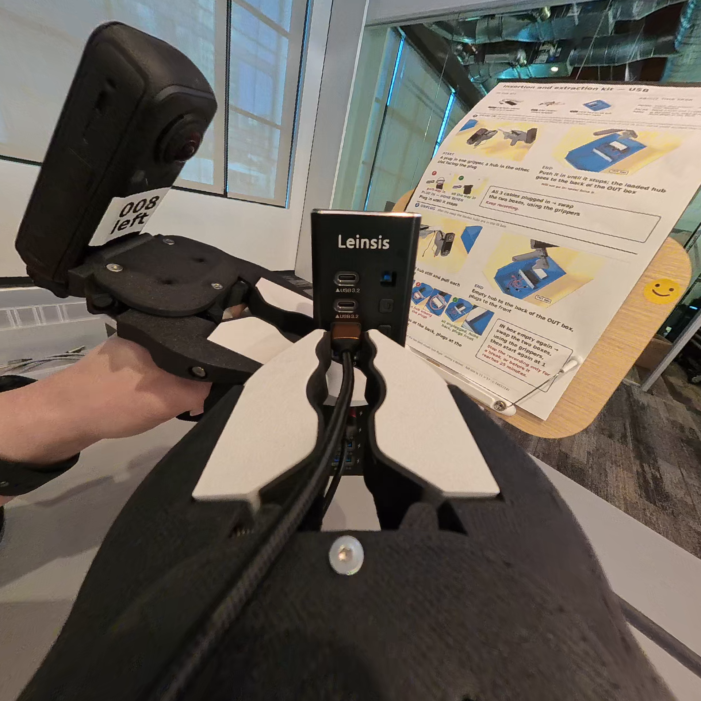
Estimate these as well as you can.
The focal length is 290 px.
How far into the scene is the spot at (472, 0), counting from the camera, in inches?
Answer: 82.7
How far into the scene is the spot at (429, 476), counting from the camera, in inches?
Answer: 2.6
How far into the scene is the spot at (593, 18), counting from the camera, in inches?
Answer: 94.1
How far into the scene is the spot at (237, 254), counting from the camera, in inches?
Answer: 120.3
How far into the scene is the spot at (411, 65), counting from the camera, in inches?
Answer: 146.5
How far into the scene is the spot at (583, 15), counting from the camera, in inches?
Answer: 93.9
